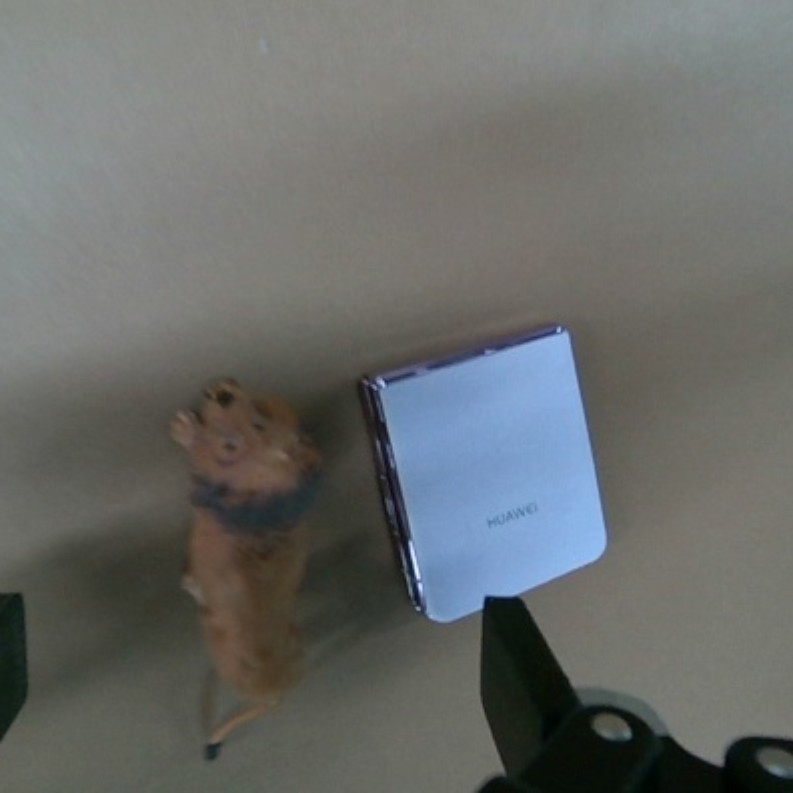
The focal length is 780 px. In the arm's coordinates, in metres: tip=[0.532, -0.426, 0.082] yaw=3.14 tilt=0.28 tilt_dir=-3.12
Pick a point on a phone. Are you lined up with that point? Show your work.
Phone: pixel (479, 431)
Where the gripper would land: (218, 537)
Error right in the picture: about 0.093 m
Error up in the picture: about 0.017 m
Picture right, in the arm's axes = (cos(yaw), sin(yaw)) = (cos(3.14), sin(3.14)) = (-1.000, 0.002)
Picture up, in the arm's axes = (-sin(yaw), cos(yaw)) = (-0.002, -1.000)
Move = error right * picture right + error up * picture up = 0.093 * (-1.000, 0.002) + 0.017 * (-0.002, -1.000) = (-0.093, -0.017) m
New position = tip + move = (0.532, -0.426) + (-0.093, -0.017) = (0.439, -0.443) m
Distance to move = sqrt((-0.093)^2 + (-0.017)^2) = 0.095 m
Lined up (within 0.02 m)? 0.095 >= 0.02, so no
